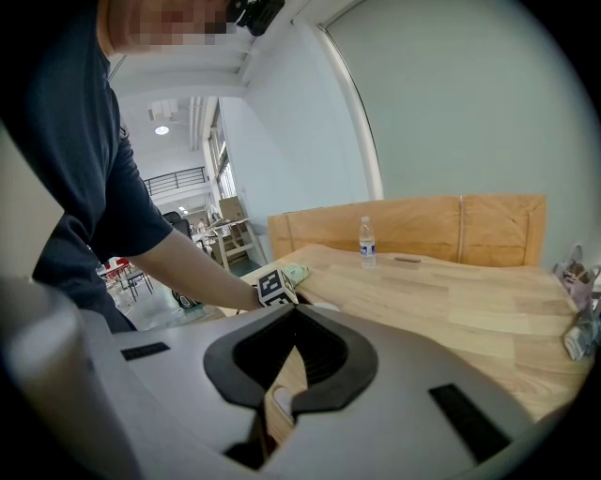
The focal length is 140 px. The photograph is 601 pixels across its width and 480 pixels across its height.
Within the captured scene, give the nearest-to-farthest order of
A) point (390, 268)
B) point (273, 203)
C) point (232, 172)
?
point (390, 268) < point (273, 203) < point (232, 172)

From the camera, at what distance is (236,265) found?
8.467ft

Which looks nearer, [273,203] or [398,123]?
[398,123]

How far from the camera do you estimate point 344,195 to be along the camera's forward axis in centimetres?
89.6

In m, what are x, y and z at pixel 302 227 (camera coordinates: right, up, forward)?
(0.021, 0.078, 1.234)

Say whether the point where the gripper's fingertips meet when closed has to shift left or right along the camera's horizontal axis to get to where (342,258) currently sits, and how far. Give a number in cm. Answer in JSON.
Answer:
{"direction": "right", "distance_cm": 24.2}

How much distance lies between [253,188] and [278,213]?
735 millimetres

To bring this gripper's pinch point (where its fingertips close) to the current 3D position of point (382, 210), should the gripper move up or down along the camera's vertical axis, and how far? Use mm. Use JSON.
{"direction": "up", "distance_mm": 189}

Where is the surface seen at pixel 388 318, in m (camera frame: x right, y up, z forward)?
(0.244, -0.228, 0.325)

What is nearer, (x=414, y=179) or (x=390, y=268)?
(x=390, y=268)

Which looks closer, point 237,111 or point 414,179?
point 414,179

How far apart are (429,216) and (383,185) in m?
0.40

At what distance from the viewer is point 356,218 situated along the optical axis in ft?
2.68

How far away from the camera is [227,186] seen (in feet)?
14.32

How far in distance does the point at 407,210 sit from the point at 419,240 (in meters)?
0.16

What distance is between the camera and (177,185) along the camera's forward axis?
507.9cm

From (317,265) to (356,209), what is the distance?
1.307ft

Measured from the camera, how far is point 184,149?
4.96 meters

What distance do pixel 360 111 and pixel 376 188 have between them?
538 mm

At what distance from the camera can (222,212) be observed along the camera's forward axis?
7.866ft

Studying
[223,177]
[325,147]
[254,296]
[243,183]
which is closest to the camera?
[254,296]

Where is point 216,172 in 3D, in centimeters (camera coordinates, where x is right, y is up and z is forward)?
(-356.9, 273.8, 522.7)

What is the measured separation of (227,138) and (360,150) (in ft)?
9.55

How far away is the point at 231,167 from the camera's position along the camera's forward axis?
2.58 m

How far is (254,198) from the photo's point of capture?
204.6 centimetres

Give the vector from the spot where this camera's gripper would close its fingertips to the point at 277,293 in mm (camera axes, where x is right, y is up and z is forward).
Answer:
(-41, -68, 176)

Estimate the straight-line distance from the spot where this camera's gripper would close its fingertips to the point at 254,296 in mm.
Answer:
242
